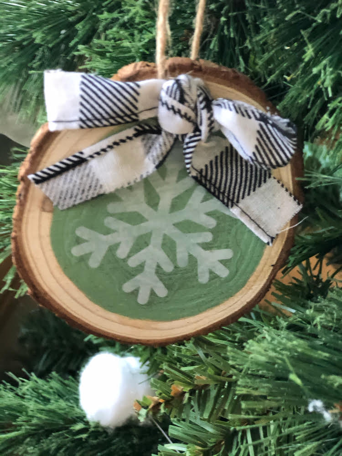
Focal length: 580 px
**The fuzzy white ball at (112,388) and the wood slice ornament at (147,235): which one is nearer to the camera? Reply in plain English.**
Between the fuzzy white ball at (112,388) and the wood slice ornament at (147,235), the one closer to the camera is the wood slice ornament.

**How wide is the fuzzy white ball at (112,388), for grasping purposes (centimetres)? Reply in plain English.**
From the image, the width of the fuzzy white ball at (112,388) is estimated at 2.2 centimeters.

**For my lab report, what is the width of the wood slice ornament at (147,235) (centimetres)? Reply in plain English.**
The breadth of the wood slice ornament at (147,235) is about 8.4 centimeters.

